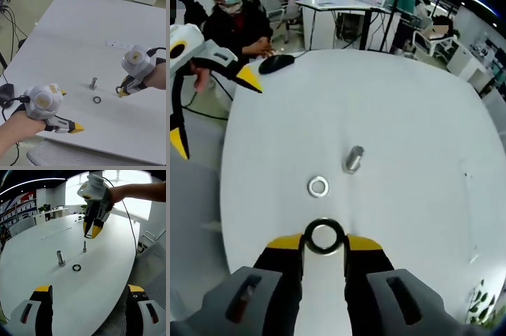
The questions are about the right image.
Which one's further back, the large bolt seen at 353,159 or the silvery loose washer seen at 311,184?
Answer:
silvery loose washer
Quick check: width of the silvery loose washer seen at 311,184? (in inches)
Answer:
1.4
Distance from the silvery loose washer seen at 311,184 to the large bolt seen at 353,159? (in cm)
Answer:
8.4
